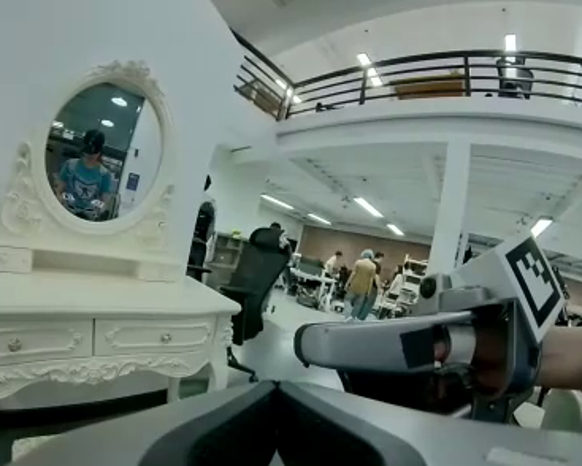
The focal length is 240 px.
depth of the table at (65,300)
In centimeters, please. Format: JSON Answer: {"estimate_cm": 44}
